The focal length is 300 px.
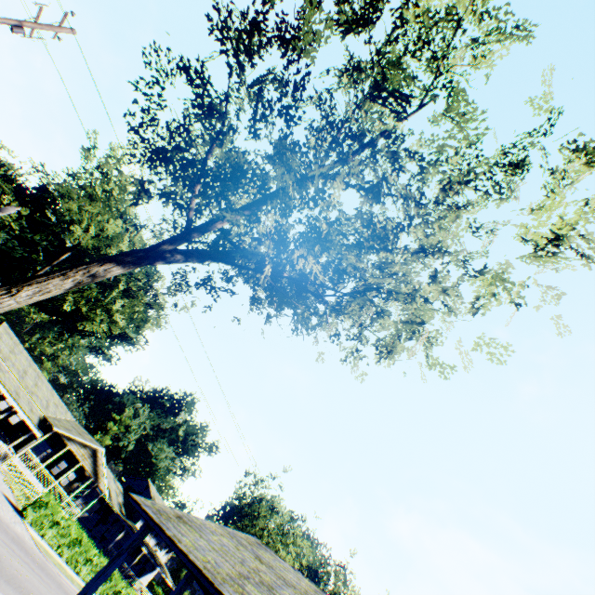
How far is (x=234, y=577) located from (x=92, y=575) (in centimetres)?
3009

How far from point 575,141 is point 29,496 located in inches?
1794

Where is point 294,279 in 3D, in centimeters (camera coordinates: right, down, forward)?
(-10, -58, 952)

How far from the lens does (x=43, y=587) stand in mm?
16125

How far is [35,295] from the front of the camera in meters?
5.78

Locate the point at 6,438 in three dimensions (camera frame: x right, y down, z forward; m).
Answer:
(-30.81, 14.94, 31.55)

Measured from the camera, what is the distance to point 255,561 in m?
8.29

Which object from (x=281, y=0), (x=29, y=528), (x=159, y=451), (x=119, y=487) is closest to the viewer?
(x=281, y=0)

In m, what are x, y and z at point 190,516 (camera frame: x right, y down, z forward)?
(-3.25, 6.62, 8.99)

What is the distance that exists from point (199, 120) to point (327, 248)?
762 cm

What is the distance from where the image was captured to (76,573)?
81.8 feet

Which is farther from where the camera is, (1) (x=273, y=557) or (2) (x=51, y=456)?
(2) (x=51, y=456)

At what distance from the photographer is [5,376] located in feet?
95.3

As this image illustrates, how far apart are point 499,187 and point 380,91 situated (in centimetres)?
432

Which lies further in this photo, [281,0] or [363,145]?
[363,145]

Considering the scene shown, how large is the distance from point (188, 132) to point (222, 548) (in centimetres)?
1015

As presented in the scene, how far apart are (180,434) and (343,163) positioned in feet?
253

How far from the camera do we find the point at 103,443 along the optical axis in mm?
54438

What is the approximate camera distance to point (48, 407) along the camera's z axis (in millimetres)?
34781

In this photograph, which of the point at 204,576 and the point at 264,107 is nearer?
the point at 204,576

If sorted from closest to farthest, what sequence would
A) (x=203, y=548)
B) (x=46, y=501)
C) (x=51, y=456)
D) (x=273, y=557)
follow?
(x=203, y=548) < (x=273, y=557) < (x=46, y=501) < (x=51, y=456)

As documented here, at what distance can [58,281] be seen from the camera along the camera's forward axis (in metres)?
6.03

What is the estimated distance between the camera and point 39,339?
79.2 m
